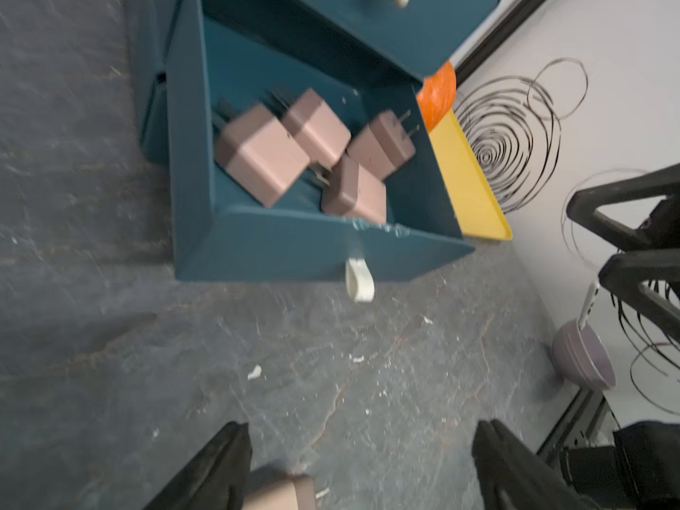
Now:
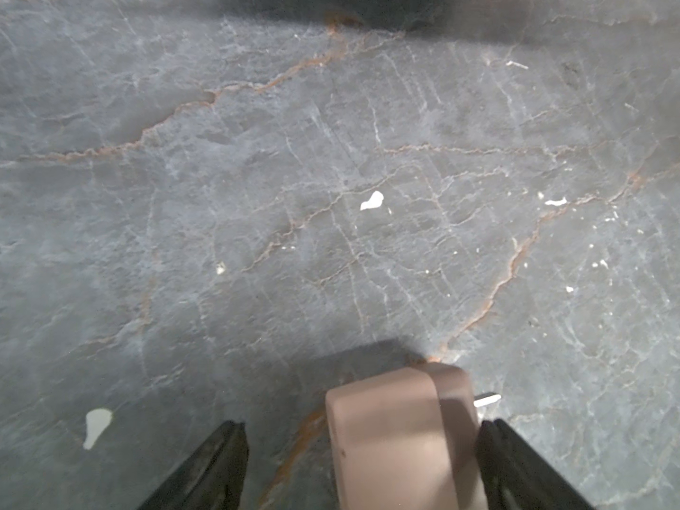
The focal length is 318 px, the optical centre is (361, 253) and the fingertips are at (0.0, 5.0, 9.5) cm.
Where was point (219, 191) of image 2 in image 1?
[157, 379]
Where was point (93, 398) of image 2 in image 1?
out of view
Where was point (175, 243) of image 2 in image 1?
[124, 419]
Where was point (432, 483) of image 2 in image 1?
out of view
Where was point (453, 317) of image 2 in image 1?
[302, 441]
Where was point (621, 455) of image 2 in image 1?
out of view
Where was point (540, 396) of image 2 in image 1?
[353, 483]
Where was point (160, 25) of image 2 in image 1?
[122, 271]
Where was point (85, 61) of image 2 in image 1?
[68, 299]
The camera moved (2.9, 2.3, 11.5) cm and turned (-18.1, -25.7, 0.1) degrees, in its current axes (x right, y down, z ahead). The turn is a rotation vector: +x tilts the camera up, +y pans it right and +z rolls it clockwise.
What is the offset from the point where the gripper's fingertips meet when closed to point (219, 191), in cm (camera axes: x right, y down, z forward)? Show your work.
Match in image 1: (157, 379)
Lens distortion: small
Without the rotation = (157, 379) rotated by (18.1, 25.7, -0.1) degrees = (329, 261)
Shift in x = 329 − 219 = 110 px
Pixels from centre = 329 − 361 = -32 px
Depth = (focal length × move right − pixels from centre × move ahead) / shift = (318 × 2.9 − (-32) × 11.5) / 110 = (922.2 − (-368)) / 110 = 1290.2 / 110 = 11.7 cm
Right of the camera ≈ -5.2 cm
Down from the camera ≈ -2.1 cm
Offset = (right, down, depth) − fingertips = (-5.2, -2.1, 11.7) − (0.0, 5.0, 9.5) = (-5.2, -7.1, 2.2) cm
Would the fingertips close on that exact spot? no
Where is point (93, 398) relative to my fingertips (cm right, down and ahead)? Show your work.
Match in image 1: out of view, so can't triangulate
Depth by eye ≈ 9.8 cm
Right of the camera ≈ -8.2 cm
Down from the camera ≈ 4.2 cm
Offset = (right, down, depth) − fingertips = (-8.2, 4.2, 9.8) − (0.0, 5.0, 9.5) = (-8.2, -0.8, 0.3) cm
Would the fingertips close on that exact spot? no
